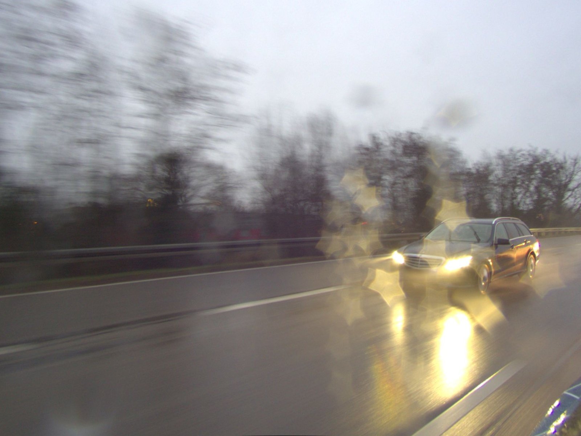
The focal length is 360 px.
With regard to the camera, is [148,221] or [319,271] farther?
[148,221]

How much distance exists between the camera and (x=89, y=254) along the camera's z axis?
8199 mm

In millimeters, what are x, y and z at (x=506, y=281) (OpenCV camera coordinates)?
(4698, 1333, 7947)

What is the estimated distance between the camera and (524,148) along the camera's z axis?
126 feet

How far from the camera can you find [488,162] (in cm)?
3498

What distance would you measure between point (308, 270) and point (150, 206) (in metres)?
5.63

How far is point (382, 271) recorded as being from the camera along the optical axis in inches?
390

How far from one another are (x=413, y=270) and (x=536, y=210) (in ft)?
156

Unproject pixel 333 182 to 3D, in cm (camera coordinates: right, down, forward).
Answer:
(247, -196, 2078)

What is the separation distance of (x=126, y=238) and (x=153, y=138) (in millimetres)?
3465

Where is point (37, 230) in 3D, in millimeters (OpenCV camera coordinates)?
(-7562, 347, 10680)

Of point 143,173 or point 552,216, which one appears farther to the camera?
point 552,216

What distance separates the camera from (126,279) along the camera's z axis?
8294 millimetres

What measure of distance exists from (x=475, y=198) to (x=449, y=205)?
3.92 metres

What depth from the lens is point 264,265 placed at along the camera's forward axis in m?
10.8

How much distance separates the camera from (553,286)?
792 cm

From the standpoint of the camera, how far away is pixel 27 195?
9523 mm

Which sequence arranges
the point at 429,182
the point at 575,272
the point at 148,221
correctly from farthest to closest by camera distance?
the point at 429,182 > the point at 148,221 > the point at 575,272

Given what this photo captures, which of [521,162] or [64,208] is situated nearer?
[64,208]

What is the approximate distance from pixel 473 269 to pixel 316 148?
483 inches

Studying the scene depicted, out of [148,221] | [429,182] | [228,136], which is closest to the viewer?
[148,221]

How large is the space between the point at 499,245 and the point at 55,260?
949cm

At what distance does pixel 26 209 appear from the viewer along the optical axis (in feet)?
31.5
